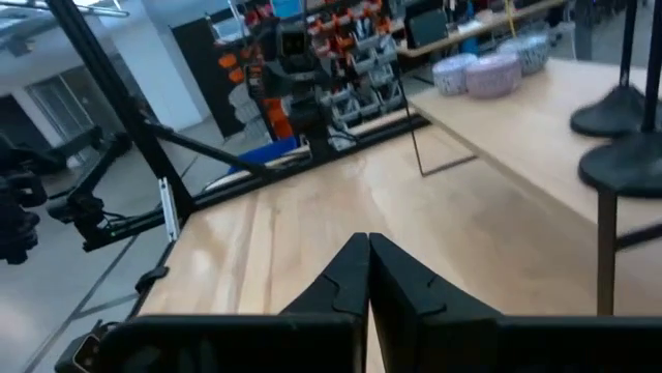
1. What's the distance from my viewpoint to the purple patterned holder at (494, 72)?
39.6 cm
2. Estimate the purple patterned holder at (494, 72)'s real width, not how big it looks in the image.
6.2 cm
